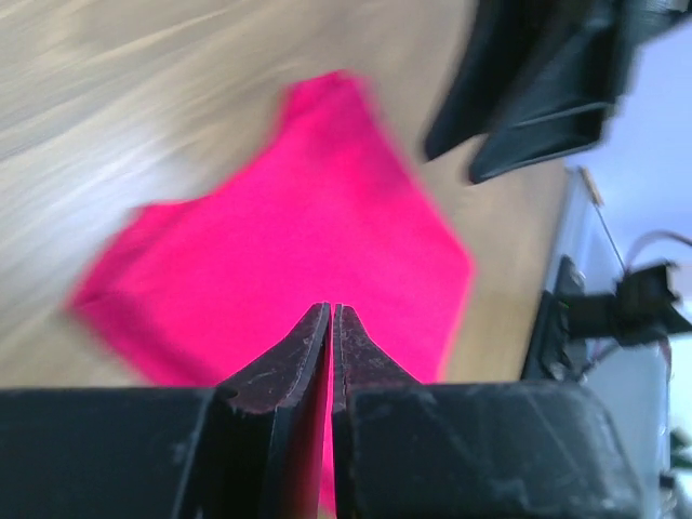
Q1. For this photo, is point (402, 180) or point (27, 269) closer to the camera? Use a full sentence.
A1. Of point (27, 269) and point (402, 180), the one nearer the lens is point (27, 269).

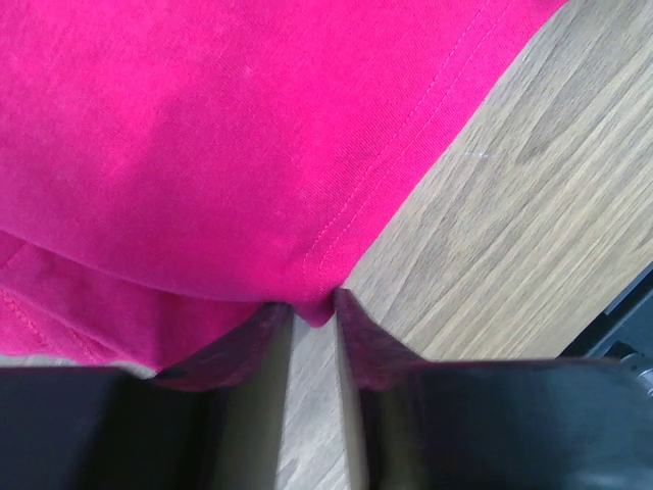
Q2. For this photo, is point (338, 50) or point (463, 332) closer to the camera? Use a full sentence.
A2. Of point (463, 332) and point (338, 50), the one nearer the lens is point (338, 50).

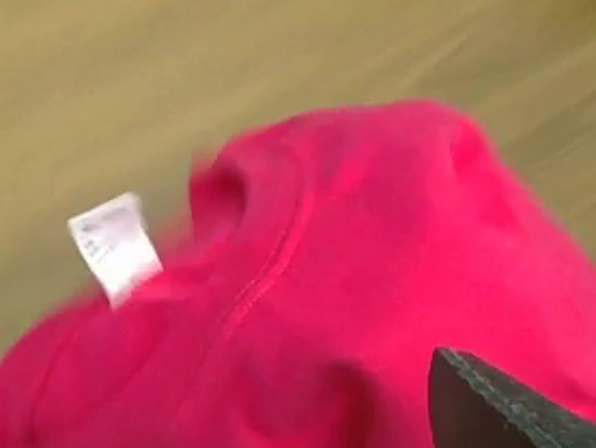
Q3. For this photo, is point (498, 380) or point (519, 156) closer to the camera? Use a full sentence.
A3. Of point (519, 156) and point (498, 380), the one nearer the lens is point (498, 380).

